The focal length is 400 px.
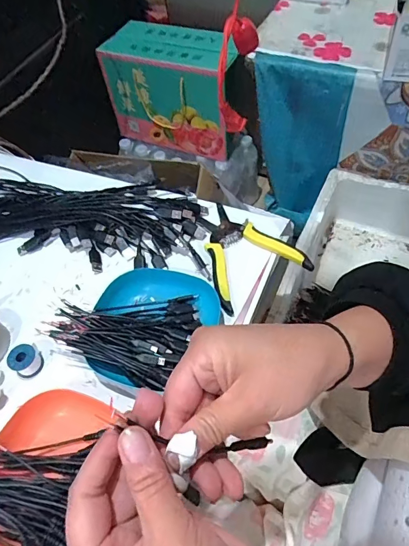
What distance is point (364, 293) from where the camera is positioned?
0.376m

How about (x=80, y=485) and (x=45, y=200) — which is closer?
(x=80, y=485)

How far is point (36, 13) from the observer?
2.362 ft

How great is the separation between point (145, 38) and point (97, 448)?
95.0 centimetres

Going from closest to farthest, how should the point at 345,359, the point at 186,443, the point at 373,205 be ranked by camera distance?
1. the point at 186,443
2. the point at 345,359
3. the point at 373,205

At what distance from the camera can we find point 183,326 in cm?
44.3

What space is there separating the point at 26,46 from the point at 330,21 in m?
0.581

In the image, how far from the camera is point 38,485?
360 mm

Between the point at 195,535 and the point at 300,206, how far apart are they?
33.85 inches

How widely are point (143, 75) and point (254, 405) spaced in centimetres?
87.5

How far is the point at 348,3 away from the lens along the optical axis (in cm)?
79.7

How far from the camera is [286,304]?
71.3 cm

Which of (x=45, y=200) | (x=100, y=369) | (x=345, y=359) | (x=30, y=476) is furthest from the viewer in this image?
(x=45, y=200)

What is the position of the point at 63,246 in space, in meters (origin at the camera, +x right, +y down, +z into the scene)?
(-0.190, -0.035, 0.544)

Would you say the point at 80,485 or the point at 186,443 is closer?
the point at 80,485

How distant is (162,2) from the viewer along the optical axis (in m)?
1.014

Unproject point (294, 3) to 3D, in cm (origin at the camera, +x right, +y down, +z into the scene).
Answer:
(17.9, -53.5, 80.4)

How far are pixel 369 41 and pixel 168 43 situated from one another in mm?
423

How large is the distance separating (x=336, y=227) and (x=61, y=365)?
737mm

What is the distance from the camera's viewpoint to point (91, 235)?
0.537 metres

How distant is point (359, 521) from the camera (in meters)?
0.307

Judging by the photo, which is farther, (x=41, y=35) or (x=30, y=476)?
(x=41, y=35)

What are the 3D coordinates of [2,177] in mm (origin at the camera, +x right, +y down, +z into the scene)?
(-314, -148, 629)
